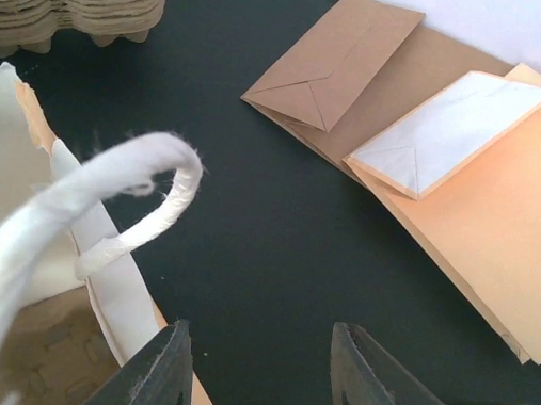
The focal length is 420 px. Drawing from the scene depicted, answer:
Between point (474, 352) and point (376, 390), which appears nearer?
point (376, 390)

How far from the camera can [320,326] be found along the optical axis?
393 mm

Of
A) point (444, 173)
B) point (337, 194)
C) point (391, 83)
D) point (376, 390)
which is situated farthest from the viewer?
point (391, 83)

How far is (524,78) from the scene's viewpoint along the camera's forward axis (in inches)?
20.25

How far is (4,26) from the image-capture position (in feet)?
1.261

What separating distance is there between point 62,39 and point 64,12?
6.9 cm

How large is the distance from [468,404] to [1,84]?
16.44 inches

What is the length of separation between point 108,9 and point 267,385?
391 millimetres

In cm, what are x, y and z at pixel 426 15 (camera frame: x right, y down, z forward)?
(20.7, -24.9, 56.1)

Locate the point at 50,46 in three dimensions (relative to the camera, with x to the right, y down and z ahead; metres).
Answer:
(-0.252, -0.180, 0.463)

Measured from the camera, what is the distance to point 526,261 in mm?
409

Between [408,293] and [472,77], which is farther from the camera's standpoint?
[472,77]

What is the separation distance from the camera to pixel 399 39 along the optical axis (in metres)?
0.523

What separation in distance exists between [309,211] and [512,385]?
254mm

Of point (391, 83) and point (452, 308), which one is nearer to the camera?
point (452, 308)

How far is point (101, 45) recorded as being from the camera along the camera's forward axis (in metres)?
0.472

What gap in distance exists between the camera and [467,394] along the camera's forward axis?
0.394 metres

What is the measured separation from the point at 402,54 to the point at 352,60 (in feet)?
0.274

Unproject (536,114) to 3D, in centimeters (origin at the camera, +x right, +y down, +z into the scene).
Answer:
(29.6, -9.8, 47.5)

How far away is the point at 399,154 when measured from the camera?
17.38 inches

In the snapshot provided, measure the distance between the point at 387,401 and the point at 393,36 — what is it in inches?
21.25

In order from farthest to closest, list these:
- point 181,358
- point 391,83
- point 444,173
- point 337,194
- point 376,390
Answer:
1. point 391,83
2. point 337,194
3. point 444,173
4. point 181,358
5. point 376,390

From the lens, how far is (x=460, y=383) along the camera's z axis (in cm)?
39.8
